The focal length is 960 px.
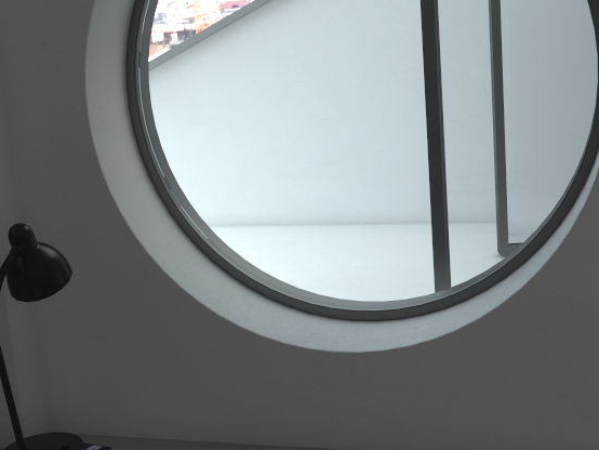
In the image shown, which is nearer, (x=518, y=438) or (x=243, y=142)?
(x=518, y=438)

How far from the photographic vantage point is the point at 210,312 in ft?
9.31

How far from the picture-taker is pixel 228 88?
23141 mm

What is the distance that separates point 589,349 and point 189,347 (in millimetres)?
1152

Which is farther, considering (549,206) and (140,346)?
(549,206)

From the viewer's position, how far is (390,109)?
22858 mm

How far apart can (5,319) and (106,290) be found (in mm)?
313

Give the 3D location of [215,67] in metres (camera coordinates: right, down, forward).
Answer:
(-2.02, -3.79, 23.09)

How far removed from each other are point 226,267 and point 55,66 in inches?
32.1

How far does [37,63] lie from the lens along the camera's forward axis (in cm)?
283

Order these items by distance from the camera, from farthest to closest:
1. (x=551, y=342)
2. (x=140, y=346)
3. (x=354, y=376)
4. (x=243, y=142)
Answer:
(x=243, y=142) > (x=140, y=346) > (x=354, y=376) > (x=551, y=342)

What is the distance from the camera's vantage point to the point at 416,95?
22.7 m

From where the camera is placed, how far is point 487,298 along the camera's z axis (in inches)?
108

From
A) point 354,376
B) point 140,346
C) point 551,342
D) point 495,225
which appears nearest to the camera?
point 551,342

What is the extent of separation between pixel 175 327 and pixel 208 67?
67.9 feet

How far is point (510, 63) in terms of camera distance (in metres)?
48.0

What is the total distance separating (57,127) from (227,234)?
66.6ft

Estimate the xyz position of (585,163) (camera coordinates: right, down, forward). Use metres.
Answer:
(0.80, -0.17, 2.69)

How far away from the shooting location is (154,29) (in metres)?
33.6

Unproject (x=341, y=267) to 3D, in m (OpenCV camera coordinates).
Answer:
(0.96, 0.99, 22.10)

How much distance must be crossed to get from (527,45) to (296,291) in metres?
31.3

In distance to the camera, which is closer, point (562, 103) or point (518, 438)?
point (518, 438)

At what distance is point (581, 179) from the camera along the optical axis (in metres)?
2.70
